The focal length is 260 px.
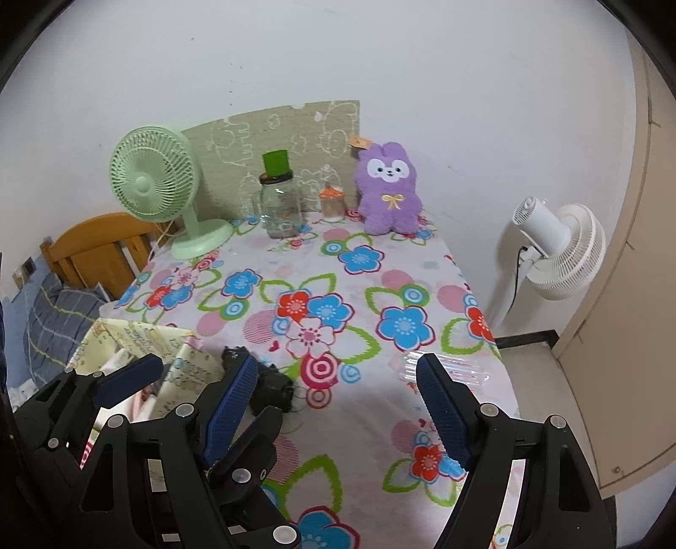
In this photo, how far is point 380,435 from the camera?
23.5cm

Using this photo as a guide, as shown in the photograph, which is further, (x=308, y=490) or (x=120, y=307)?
(x=120, y=307)

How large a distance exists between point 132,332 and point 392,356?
32.7 cm

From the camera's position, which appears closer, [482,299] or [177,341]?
[177,341]

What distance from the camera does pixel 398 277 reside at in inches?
16.79

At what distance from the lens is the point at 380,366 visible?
11.79 inches

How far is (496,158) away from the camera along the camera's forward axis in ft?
1.758

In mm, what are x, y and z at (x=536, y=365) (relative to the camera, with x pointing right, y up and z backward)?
(1006, -380, -978)

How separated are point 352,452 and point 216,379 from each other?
0.167 m

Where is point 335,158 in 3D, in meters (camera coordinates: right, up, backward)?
(-0.002, 0.315, -0.575)

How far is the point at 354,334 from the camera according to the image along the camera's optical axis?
0.342 metres

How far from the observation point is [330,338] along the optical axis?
33.8 centimetres

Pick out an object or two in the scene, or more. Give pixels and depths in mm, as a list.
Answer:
- purple plush toy (389, 190): 500 mm
- table (380, 270): 444 mm
- green cap (276, 163): 458 mm
- small orange-lidded jar (332, 207): 574 mm

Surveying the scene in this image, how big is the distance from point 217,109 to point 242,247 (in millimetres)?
363

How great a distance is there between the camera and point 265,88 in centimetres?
45.3

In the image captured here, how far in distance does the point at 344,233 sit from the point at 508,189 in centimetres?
50.9

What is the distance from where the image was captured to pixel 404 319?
0.355 meters

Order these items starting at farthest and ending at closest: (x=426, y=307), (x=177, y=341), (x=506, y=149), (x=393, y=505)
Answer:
(x=506, y=149)
(x=426, y=307)
(x=177, y=341)
(x=393, y=505)
